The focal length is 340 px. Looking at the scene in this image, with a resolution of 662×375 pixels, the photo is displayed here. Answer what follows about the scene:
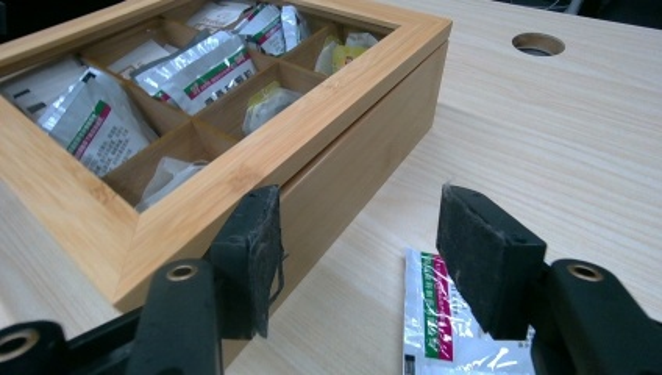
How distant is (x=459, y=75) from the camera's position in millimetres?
323

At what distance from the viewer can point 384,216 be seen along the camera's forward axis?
22.5 cm

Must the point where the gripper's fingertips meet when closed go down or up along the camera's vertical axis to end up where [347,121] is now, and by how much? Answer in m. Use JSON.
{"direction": "up", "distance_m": 0.038}

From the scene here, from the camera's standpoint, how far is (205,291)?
2.40 inches

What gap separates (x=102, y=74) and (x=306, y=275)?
0.568 feet

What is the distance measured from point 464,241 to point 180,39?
28.6 centimetres

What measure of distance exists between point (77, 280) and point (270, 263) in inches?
7.72

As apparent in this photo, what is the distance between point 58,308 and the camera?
0.199 metres

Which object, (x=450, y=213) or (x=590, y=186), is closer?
(x=450, y=213)

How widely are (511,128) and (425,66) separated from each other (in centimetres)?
10.8

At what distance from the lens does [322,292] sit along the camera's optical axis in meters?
0.193

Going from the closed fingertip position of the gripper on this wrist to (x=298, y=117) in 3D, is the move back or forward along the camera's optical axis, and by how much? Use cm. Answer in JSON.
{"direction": "forward", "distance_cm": 4.1}

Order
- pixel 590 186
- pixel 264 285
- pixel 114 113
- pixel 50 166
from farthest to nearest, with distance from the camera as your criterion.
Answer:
1. pixel 590 186
2. pixel 114 113
3. pixel 50 166
4. pixel 264 285

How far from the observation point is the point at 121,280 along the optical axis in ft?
0.332

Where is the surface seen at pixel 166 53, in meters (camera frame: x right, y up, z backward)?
(-0.135, 0.110, -0.277)

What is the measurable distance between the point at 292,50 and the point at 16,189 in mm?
163

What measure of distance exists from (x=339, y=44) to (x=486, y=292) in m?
0.222

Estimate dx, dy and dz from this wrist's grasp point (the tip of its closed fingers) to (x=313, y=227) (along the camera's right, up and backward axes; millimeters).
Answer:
(-18, -15, -68)

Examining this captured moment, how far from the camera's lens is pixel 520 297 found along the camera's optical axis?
0.226 feet

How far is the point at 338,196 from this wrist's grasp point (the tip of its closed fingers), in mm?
77

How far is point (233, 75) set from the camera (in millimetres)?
218

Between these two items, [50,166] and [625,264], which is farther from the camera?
[625,264]

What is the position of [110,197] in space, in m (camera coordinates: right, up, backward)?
(-0.081, -0.004, -0.124)

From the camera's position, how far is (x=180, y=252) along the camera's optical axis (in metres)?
0.109

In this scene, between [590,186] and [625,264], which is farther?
[590,186]

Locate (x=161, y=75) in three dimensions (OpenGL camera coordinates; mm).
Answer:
(-100, 66, -199)

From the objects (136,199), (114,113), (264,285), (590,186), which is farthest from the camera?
(590,186)
